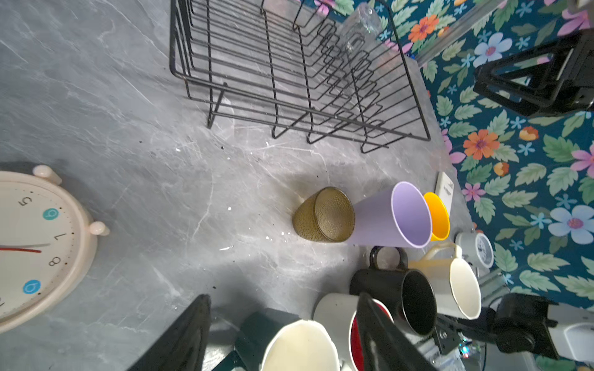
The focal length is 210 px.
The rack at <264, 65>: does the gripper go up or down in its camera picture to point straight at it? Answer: up
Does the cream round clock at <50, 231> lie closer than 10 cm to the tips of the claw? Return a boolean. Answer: false
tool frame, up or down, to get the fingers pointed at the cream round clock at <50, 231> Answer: down
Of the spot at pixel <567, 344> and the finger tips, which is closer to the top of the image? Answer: the finger tips
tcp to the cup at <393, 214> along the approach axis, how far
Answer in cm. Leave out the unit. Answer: 15.9
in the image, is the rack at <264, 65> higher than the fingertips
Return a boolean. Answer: true
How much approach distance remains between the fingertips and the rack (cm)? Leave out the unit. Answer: 40.4
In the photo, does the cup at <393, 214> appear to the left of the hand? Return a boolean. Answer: false
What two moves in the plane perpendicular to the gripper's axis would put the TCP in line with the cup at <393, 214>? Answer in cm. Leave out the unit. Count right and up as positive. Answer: [14.1, -5.9]
